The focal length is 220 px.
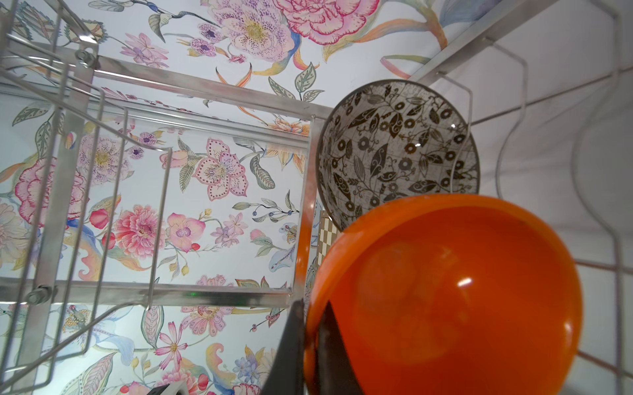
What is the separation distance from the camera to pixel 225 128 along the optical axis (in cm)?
63.1

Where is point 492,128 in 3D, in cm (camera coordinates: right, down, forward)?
(16.0, -4.9, 19.3)

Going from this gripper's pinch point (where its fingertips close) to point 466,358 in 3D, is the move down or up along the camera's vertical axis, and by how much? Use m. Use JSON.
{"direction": "down", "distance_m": 0.028}

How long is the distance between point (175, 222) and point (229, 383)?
0.440 metres

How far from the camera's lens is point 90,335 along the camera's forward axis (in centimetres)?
52.2

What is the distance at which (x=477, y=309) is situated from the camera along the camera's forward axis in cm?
11.2

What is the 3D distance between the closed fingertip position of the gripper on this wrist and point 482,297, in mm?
88

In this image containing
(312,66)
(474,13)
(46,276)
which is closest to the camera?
(46,276)

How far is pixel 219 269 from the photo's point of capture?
62.3cm

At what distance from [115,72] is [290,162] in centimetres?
53.1

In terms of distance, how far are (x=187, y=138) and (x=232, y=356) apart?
1.915 ft

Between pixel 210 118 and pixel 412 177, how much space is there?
1.911 ft

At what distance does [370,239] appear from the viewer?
2.91 inches

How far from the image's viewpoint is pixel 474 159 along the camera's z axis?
157 mm

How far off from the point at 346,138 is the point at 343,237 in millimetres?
115

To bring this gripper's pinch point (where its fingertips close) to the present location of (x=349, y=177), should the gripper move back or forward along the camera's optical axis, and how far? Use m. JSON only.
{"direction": "forward", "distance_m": 0.094}

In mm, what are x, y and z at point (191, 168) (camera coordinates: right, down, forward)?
(-332, -57, 620)

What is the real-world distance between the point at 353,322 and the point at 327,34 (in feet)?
1.056

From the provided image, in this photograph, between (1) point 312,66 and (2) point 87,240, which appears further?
(2) point 87,240

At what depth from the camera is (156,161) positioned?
0.600m

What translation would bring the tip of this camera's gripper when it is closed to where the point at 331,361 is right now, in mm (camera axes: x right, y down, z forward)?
(6, -3, -30)

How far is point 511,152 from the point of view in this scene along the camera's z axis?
17.5 centimetres

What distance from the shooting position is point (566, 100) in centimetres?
14.7

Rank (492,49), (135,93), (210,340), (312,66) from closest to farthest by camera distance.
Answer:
(492,49), (312,66), (135,93), (210,340)

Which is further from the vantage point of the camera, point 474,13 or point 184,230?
point 184,230

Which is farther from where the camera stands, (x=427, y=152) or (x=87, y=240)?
(x=87, y=240)

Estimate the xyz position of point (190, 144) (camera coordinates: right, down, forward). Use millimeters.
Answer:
(-335, -118, 623)
